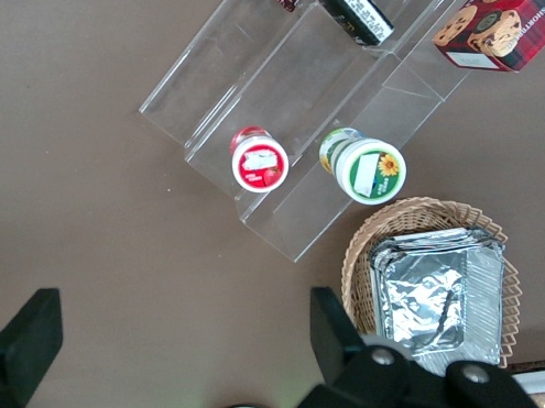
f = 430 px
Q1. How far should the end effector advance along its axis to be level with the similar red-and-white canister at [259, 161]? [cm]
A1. 26.0 cm

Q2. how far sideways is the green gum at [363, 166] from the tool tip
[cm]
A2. 13.2 cm to the right

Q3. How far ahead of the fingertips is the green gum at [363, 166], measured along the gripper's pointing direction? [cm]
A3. 19.9 cm

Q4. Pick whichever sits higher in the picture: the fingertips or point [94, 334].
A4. The fingertips

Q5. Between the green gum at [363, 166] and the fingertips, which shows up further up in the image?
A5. The green gum at [363, 166]

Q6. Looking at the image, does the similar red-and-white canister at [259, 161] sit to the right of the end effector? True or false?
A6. True

